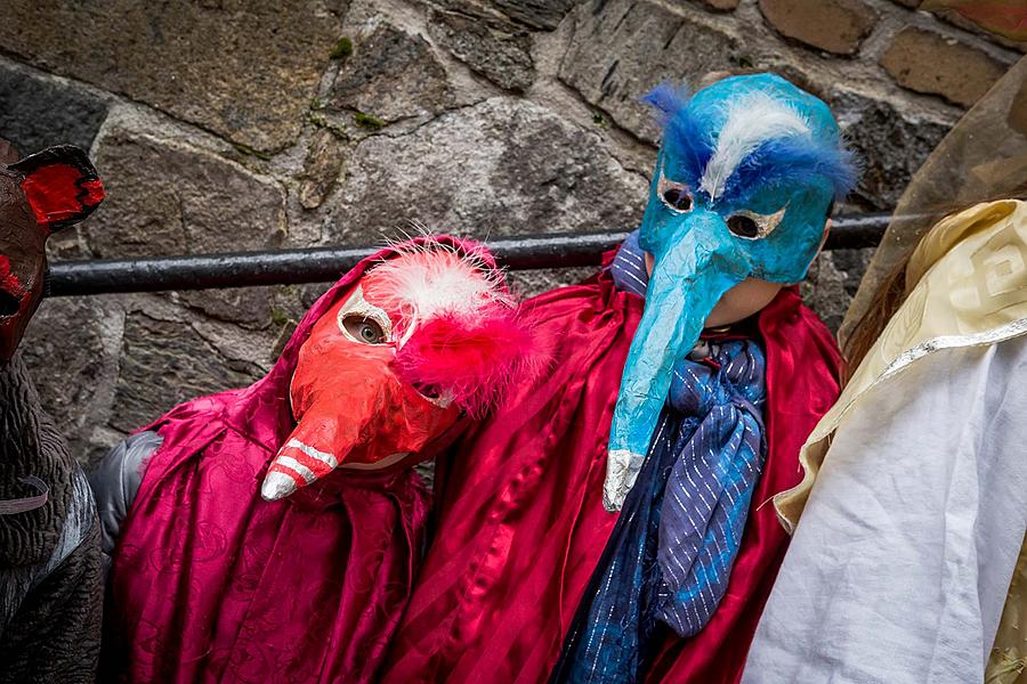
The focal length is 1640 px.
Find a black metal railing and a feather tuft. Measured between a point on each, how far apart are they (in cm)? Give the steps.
Black metal railing: at (344, 260), depth ≈ 164.5 cm
Feather tuft: at (474, 357), depth ≈ 152.9 cm
Offset in the image plane ≈ 16.4 cm
Depth offset = 164.5 − 152.9 = 11.6 cm
Distance = √(offset in the image plane² + depth offset²) = √(16.4² + 11.6²) = 20.1 cm
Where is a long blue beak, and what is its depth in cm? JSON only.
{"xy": [666, 333], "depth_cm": 149.6}
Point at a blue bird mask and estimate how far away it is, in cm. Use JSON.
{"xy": [720, 228], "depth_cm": 153.4}
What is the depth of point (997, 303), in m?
1.42
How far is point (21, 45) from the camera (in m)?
1.78
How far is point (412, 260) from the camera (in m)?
1.57
